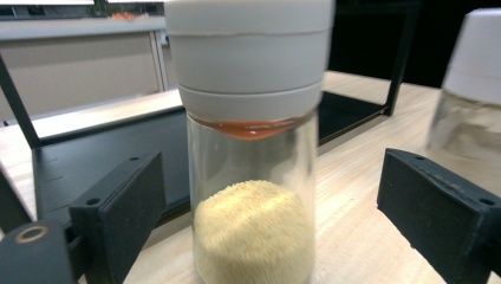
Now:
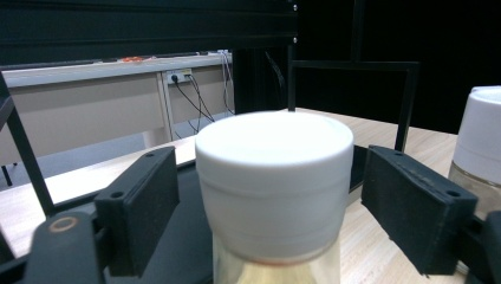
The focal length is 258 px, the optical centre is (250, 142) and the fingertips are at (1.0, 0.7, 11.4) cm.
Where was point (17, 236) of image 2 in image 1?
[8, 165]
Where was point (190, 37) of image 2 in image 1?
out of view
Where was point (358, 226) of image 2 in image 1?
[344, 163]
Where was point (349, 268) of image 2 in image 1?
[330, 195]
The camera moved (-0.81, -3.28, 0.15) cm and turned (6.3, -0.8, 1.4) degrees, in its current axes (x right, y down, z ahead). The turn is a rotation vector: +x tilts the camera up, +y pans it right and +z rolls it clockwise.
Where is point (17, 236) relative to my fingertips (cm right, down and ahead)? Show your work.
Same point in image 1: (8, 165)
Lens distortion: small
With the camera's turn undone = (8, 165) rotated by (-6.3, 0.8, -1.4) degrees = (12, 199)
Disparity in y = 199 − 236 = -37 px
Pixels from centre = 199 − 142 = 57 px
Depth = (focal length × move down − pixels from centre × move ahead) / disparity = (258 × (-3.28) − 57 × 0.15) / (-37) = (-846.24 − 8.55) / (-37) = -854.79 / (-37) = 23.1 cm
Right of the camera ≈ -21.1 cm
Down from the camera ≈ 8.5 cm
Offset = (right, down, depth) − fingertips = (-21.1, 8.5, 23.1) − (1.0, 0.7, 11.4) = (-22.1, 7.8, 11.7) cm
Would closing now pinch that exact spot? no
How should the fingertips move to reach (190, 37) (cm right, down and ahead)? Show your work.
Same point in image 1: out of view, so can't triangulate
Estimated depth ≈ 28.3 cm
Right of the camera = (x − centre x) × depth / focal length = (190 − 250) × 28.3 / 258 = -6.6 cm
Down from the camera = (y − centre y) × depth / focal length = (37 − 142) × 28.3 / 258 = -11.5 cm
Offset = (right, down, depth) − fingertips = (-6.6, -11.5, 28.3) − (1.0, 0.7, 11.4) = (-7.6, -12.2, 16.9) cm
Would closing now pinch that exact spot? no
